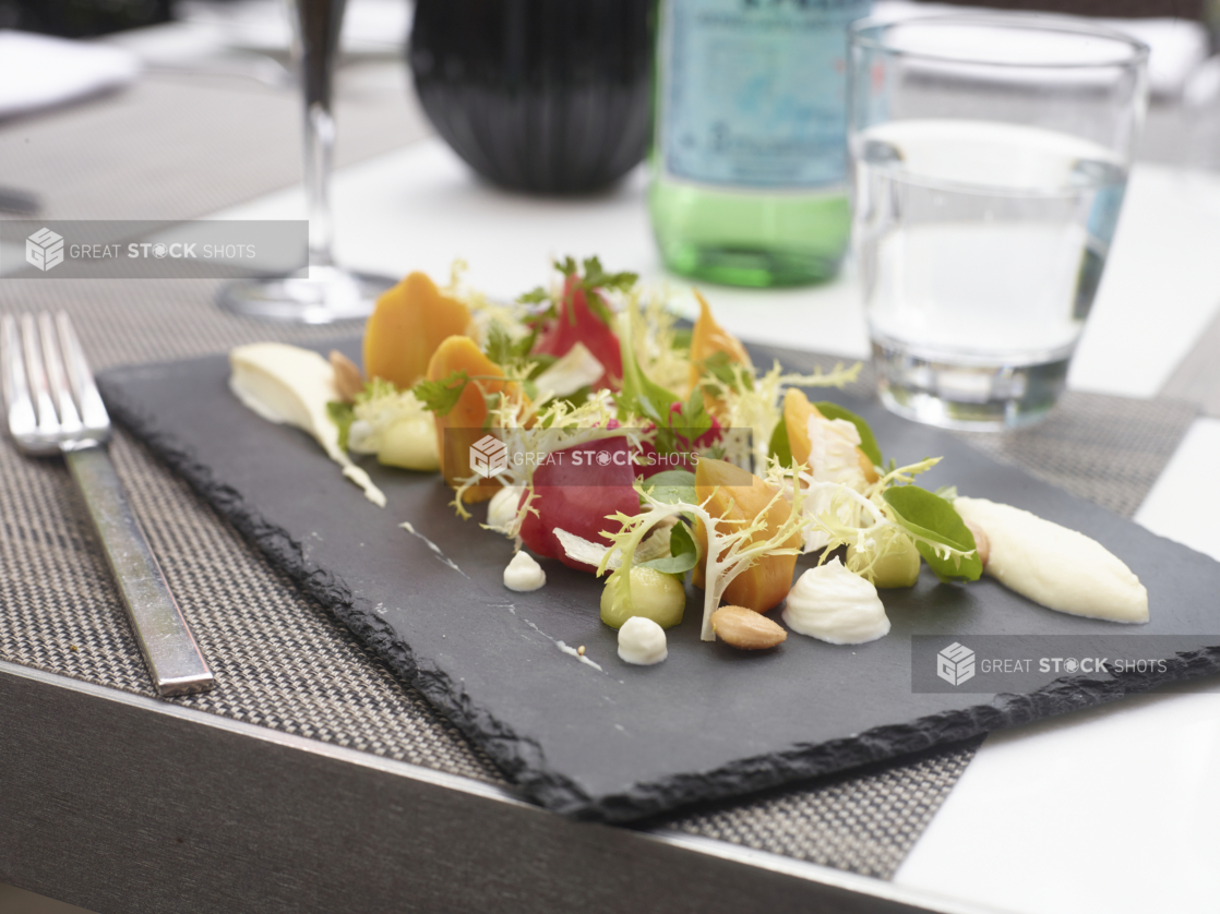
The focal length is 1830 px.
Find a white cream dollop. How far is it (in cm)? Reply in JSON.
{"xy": [1055, 563], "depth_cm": 36.2}
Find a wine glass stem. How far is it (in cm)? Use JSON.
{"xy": [319, 182], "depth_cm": 55.7}
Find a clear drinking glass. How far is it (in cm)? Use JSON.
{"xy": [988, 201], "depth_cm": 44.4}
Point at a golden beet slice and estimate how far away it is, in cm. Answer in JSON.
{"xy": [465, 409], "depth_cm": 39.5}
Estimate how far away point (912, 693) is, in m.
0.334
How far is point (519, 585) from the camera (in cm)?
36.2
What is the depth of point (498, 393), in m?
0.391
